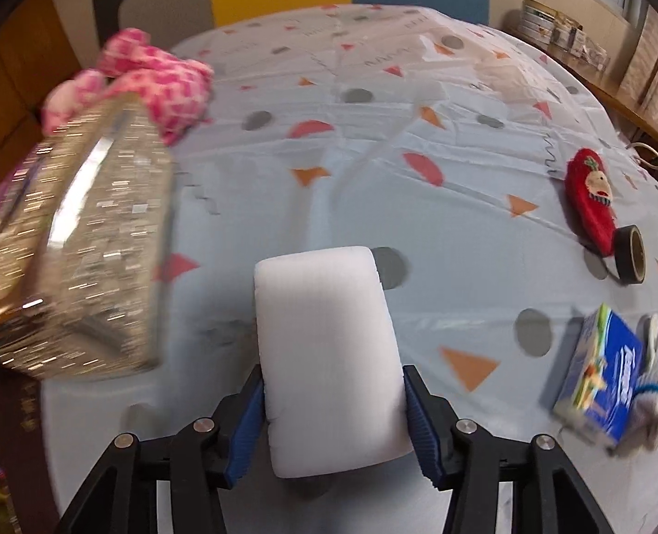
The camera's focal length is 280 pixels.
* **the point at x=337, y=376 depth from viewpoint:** 10 centimeters
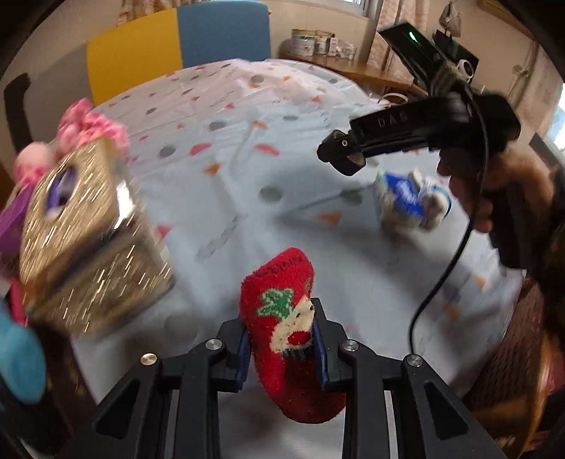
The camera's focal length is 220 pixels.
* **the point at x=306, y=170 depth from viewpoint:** 28 centimeters
